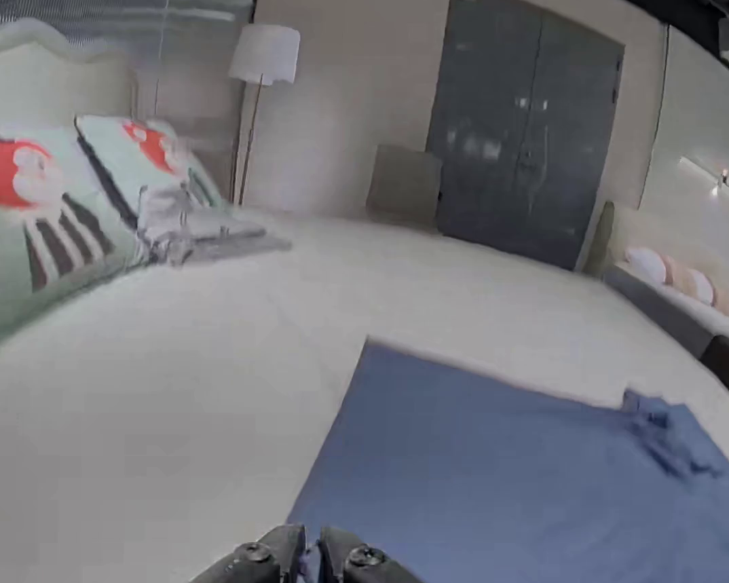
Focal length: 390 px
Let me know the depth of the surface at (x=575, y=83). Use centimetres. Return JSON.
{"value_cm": 252.7}
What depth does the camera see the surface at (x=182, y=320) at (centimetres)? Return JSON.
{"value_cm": 48.6}
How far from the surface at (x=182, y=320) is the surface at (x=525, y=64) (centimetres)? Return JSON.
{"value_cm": 308.6}
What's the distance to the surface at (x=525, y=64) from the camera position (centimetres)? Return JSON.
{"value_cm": 251.6}
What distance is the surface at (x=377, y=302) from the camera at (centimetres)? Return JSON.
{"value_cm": 67.1}
